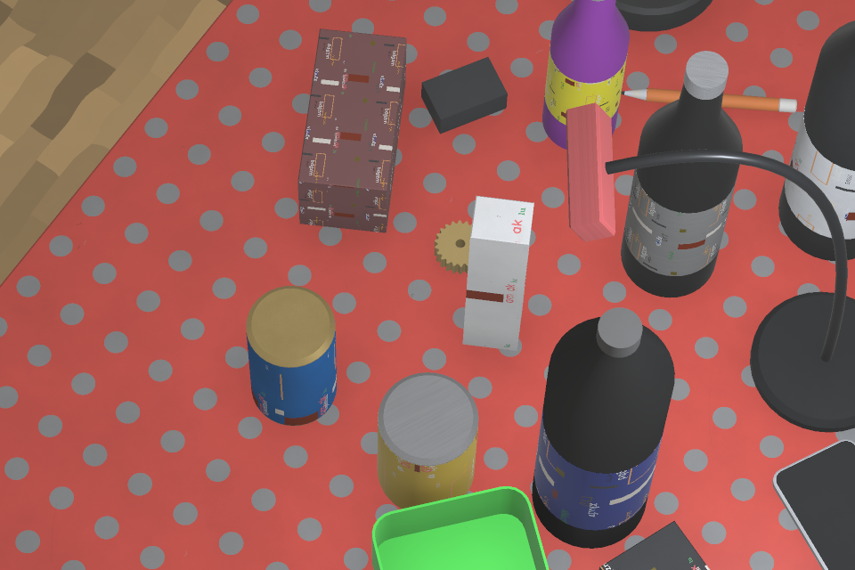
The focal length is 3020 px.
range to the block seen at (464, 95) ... 2.42 metres
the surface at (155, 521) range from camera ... 2.29 metres
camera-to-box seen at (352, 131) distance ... 2.35 metres
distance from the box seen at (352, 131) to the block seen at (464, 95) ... 0.12 metres
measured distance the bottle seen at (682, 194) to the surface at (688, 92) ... 0.11 metres
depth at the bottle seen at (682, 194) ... 2.22 metres
